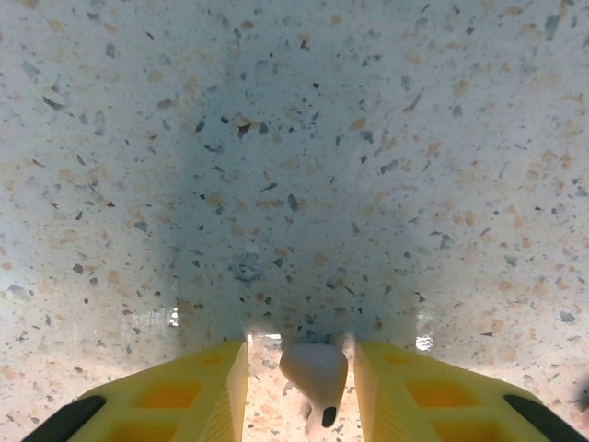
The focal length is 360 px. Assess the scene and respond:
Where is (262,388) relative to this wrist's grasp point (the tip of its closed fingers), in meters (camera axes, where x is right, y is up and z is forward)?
(-0.010, -0.010, 0.004)

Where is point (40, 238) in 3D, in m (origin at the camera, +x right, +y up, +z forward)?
(-0.060, -0.003, 0.083)

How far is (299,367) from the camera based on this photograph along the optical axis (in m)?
0.09

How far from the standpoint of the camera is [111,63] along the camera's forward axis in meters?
0.07

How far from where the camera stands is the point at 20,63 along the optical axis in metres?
0.07

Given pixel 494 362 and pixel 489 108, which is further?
pixel 494 362

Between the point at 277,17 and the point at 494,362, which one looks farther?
the point at 494,362

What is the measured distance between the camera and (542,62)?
0.07m

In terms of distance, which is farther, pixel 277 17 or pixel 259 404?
pixel 259 404

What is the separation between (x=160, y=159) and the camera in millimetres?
77

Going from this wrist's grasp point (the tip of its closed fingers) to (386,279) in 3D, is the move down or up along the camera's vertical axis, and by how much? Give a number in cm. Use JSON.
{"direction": "up", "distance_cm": 2.1}

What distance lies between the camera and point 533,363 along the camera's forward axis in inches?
3.73

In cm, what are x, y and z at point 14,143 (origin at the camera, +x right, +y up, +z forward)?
(-6.0, 1.7, 7.6)

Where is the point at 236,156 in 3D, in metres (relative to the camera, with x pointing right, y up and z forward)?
(-0.013, 0.015, 0.077)

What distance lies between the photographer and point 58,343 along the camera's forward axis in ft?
0.30

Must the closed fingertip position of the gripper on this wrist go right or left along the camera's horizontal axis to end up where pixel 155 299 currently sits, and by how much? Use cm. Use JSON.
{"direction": "left", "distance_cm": 3.6}

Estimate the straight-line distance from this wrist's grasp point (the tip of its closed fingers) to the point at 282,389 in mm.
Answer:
12

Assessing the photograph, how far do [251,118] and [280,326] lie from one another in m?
0.05

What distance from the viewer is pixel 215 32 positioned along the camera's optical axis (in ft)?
0.23

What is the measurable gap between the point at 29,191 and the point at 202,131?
4.2cm

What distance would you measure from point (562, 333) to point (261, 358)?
78 mm

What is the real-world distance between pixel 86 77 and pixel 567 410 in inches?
5.75

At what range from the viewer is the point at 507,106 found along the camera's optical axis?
7.4 cm

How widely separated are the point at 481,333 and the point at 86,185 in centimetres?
10.2
